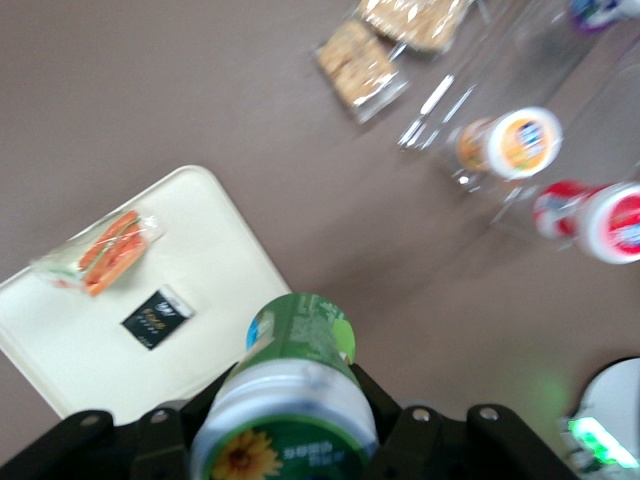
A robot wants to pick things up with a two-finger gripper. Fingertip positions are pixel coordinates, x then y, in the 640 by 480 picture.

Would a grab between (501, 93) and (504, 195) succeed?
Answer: Yes

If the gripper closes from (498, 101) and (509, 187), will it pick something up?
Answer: Yes

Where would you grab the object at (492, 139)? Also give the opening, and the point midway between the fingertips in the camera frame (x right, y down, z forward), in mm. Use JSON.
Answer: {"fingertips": [[505, 187], [508, 100]], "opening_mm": 77, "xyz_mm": [164, -86, 344]}

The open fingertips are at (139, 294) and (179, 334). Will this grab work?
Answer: Yes

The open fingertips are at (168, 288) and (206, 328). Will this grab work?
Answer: No

